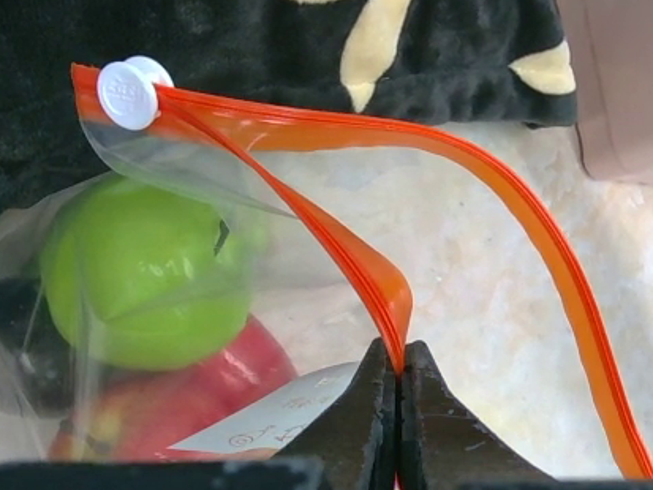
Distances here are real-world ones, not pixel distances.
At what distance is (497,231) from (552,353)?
4.06 inches

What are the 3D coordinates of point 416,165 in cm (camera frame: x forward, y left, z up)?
(44.2, -6.5, 5.7)

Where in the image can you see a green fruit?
(144, 269)

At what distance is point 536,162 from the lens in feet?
1.614

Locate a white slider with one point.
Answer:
(132, 90)

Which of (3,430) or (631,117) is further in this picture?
(631,117)

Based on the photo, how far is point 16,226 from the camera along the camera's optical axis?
1.074 feet

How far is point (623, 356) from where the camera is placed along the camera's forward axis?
48.5cm

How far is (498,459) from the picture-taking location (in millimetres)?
78

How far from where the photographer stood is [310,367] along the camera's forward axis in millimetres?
370

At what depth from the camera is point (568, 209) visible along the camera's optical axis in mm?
495

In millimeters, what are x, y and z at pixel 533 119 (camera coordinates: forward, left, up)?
(425, -146, 89)

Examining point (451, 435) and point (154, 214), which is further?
point (154, 214)

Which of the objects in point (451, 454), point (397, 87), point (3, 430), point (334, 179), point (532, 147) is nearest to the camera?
point (451, 454)

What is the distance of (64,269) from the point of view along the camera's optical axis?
0.279 meters

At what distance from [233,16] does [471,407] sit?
29.2 cm

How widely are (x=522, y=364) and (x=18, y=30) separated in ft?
1.211

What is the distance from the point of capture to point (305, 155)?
1.337ft

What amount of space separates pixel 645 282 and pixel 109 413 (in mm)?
443
